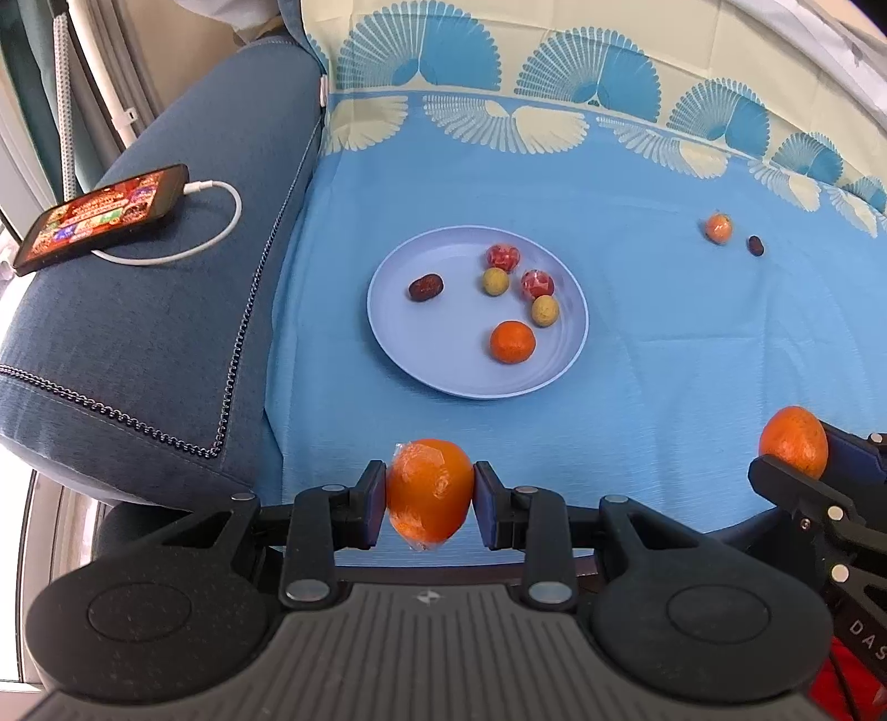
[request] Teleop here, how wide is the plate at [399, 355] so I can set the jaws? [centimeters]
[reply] Probably around 20.0 cm.
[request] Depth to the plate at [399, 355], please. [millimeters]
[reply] Somewhere near 345 mm.
